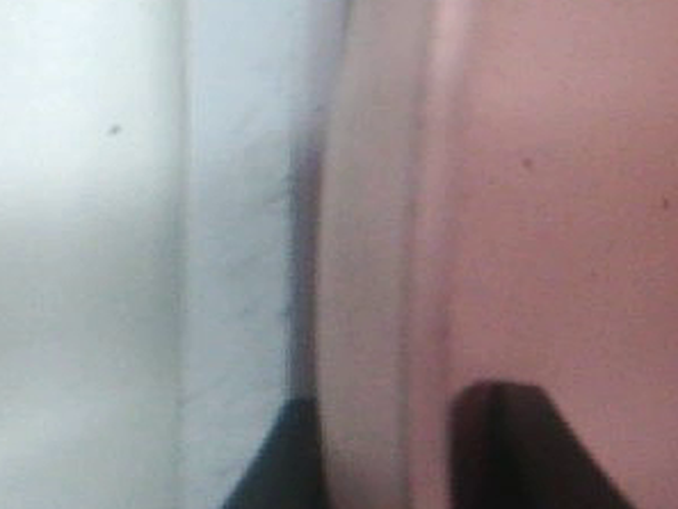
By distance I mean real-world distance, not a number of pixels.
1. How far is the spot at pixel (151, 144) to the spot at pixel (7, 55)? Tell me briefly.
Estimated: 2 cm.
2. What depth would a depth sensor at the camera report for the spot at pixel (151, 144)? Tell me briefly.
The spot at pixel (151, 144) sits about 17 cm away.
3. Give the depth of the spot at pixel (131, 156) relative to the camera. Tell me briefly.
Close to 16 cm.
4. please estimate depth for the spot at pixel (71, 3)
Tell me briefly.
16 cm.
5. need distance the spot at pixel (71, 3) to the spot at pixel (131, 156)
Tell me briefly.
Best guess: 2 cm.
